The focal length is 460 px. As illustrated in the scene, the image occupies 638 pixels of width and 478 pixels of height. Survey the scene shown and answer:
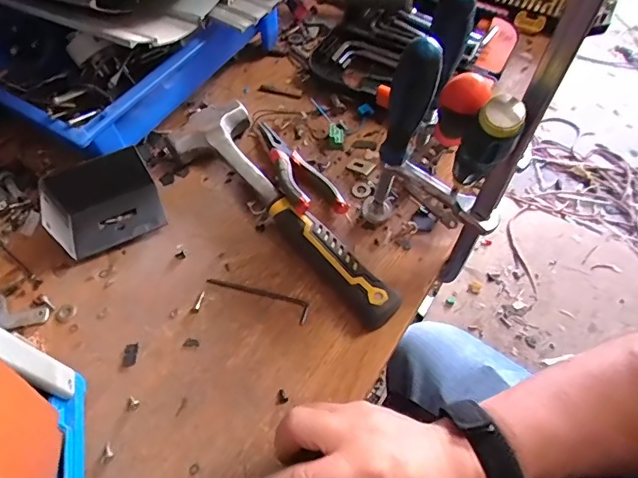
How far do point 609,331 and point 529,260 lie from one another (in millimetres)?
227

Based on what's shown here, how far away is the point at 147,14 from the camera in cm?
45.2

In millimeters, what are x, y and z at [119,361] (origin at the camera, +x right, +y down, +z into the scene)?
(-168, 104, 387)

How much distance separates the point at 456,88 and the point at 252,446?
0.294m

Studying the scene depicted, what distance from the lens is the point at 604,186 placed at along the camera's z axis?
1250mm

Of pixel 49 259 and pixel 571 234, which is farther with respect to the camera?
pixel 571 234

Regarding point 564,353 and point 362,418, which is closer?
point 362,418

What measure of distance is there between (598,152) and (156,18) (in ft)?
4.232

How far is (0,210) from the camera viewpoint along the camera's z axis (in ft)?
1.532

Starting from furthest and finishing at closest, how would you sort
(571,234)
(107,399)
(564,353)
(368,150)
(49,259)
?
(571,234) > (564,353) > (368,150) > (49,259) > (107,399)

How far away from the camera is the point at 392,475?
25.0 cm

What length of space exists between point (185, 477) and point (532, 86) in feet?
1.175

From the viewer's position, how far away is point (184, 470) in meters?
0.342

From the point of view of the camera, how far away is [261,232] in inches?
17.74

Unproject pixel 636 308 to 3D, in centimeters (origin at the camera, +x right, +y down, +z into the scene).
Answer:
(72.4, 15.9, 104.8)

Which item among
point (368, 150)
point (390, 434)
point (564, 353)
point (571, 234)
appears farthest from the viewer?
point (571, 234)

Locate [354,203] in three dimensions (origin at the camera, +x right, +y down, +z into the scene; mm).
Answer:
(36, -36, 471)

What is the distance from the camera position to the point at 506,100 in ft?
0.880

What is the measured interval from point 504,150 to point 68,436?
0.355 m

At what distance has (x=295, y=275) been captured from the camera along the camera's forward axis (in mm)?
425

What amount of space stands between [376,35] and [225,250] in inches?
13.01

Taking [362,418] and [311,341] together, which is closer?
[362,418]

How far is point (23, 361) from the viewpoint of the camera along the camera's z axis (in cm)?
29.7
